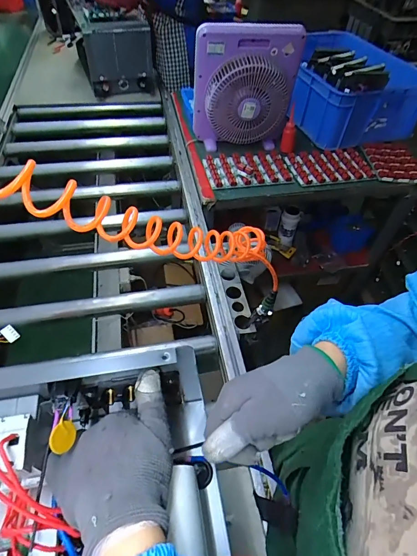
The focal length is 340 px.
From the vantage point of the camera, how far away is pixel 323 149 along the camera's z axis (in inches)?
47.52

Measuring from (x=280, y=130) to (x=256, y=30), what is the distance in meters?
0.300

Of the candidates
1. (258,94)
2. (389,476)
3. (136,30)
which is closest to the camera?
(389,476)

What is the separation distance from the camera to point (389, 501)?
0.640 feet

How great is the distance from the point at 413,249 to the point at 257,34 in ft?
2.857

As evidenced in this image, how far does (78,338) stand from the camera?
4.922ft

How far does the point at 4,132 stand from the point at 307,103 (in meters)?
1.093

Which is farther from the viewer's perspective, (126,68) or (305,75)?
(126,68)

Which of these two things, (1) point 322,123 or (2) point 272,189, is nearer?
(2) point 272,189

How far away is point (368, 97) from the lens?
105.4 cm

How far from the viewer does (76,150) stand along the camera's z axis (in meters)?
1.298

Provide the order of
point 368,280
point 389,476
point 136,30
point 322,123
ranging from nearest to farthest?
point 389,476, point 322,123, point 136,30, point 368,280

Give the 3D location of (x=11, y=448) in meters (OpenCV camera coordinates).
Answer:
(-0.159, 0.138, 0.274)

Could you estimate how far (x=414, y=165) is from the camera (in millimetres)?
1112

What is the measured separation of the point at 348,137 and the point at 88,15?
105.2 cm

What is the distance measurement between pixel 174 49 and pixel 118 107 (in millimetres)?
336

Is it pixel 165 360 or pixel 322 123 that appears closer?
pixel 165 360

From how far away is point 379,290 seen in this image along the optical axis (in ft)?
4.967

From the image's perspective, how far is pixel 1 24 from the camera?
2015 mm

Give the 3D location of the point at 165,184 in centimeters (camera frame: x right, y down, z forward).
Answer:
(-14.0, -30.3, 109.0)

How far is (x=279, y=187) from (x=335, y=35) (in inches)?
34.24

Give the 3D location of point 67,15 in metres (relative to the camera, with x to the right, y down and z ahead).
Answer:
(-0.665, -1.240, 1.598)

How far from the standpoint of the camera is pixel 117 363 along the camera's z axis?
0.288 metres
